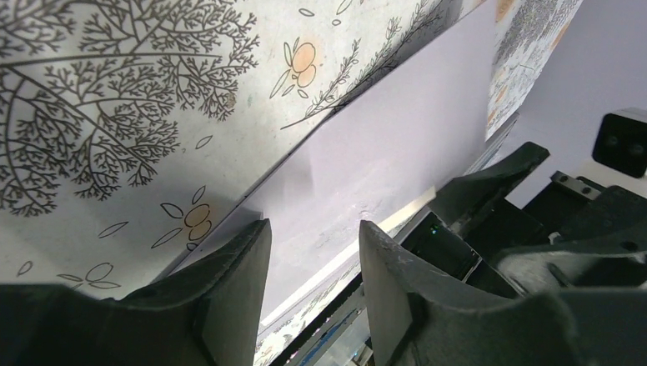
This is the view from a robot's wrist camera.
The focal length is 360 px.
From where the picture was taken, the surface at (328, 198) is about 0.185 m away.
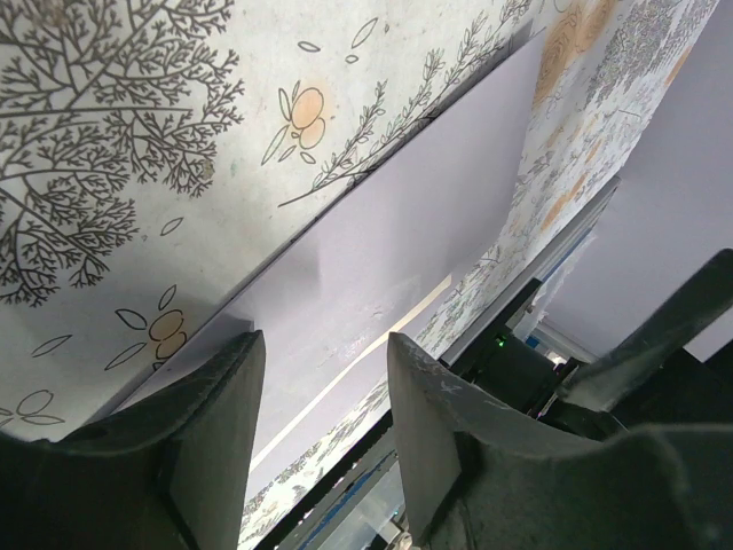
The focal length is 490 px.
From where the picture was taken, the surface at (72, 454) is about 0.041 m away.
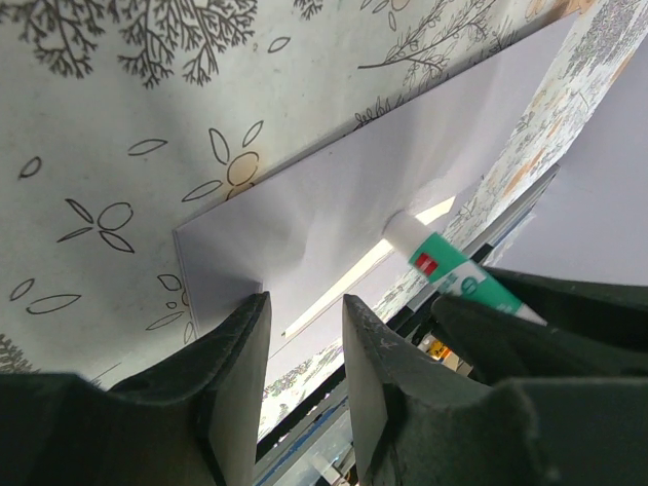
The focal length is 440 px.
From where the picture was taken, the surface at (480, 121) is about 0.209 m away.
